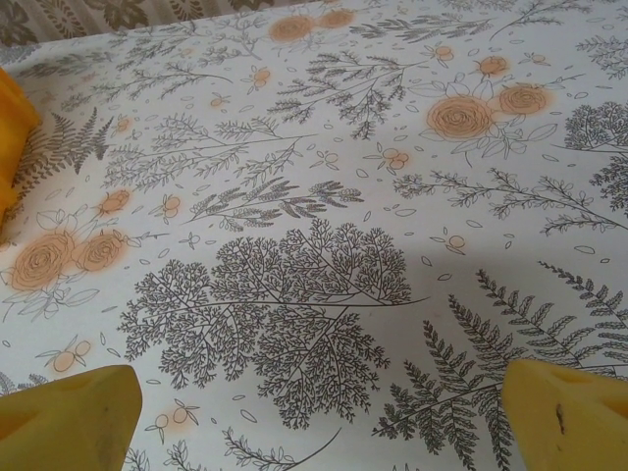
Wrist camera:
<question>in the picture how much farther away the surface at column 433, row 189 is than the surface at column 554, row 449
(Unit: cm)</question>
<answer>About 14.3 cm.</answer>
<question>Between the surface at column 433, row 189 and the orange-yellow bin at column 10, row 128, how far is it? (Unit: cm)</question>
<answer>About 31.6 cm.</answer>
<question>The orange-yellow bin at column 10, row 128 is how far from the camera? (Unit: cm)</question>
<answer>About 29.2 cm.</answer>
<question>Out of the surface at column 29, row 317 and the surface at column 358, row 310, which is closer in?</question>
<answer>The surface at column 358, row 310.</answer>
